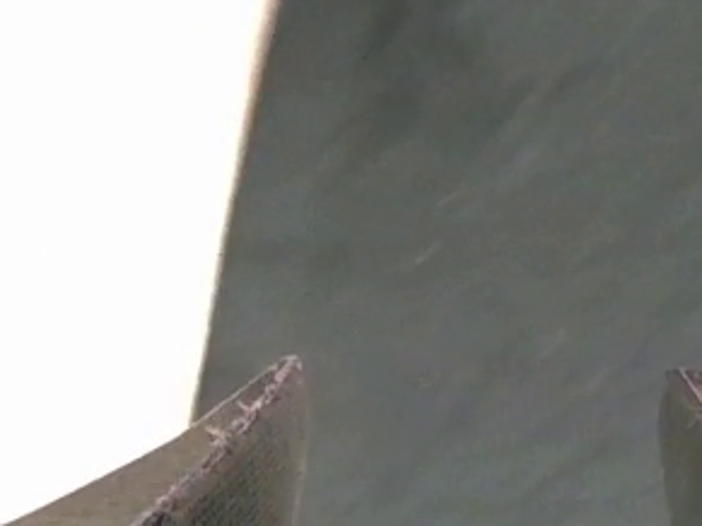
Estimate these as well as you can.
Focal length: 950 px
Prompt: From where this photo was taken, how far away is point 394,80? Roughly is fine. Tell me briefly.
Response: 22 cm, roughly.

Prompt: How much distance separates the camera from point 71,310? Roughly is fine. Tell me briefly.
Response: Depth: 23 cm.

Prompt: What depth does the camera see point 83,196 at? Roughly is fine. Answer in a sentence.
Response: It's 22 cm away.

Prompt: Depth-wise, point 379,68 or point 435,413: which comes first? Answer in a sentence.
Response: The closer one is point 379,68.

Prompt: Please tell me the depth of point 662,483 as seen from the camera. Roughly is fine. Tell me briefly.
Response: Maybe 28 cm.

Prompt: how far point 435,413 from point 394,80
Roughly is fine. Tell me briefly.
Response: Estimated: 9 cm.

Prompt: What is the depth value of point 387,329? Roughly is fine. Tell me briefly.
Response: Maybe 25 cm.

Prompt: Distance between point 379,68 and point 662,483 please
Roughly is fine. Tell me briefly.
Response: About 16 cm, straight-line.

